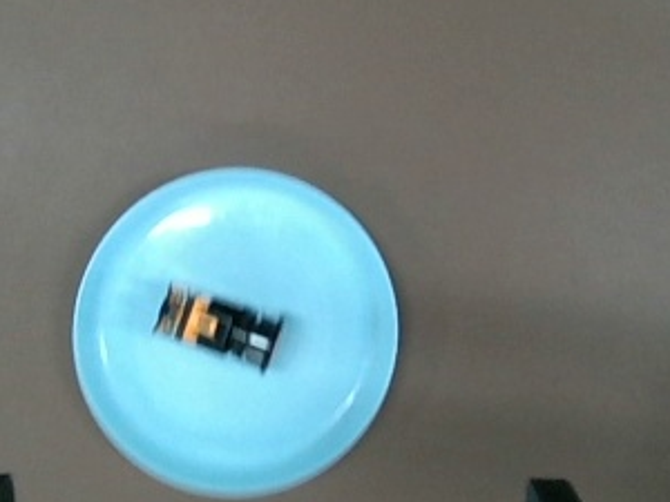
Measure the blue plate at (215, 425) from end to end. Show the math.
True size ≈ 18.8 cm
Edge pixels: (236, 170), (236, 496)
Size in pixels = 496 - 170 = 326 px
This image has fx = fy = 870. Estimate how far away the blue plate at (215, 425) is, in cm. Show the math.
Depth = focal length · true size / size in pixels = 870 · 18.8 / 326 = 50.2 cm
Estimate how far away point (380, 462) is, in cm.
51.7
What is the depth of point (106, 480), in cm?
50.7
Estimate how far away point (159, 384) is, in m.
0.507
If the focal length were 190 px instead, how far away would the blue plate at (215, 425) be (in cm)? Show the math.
Depth = focal length · true size / size in pixels = 190 · 18.8 / 326 = 11.0 cm
